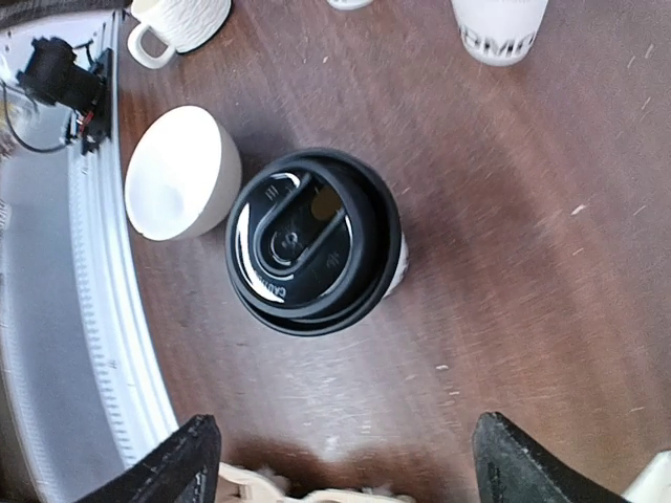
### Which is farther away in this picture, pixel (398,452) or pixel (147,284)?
Pixel (147,284).

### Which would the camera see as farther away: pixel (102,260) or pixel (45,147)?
Pixel (45,147).

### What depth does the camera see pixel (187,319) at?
32 cm.

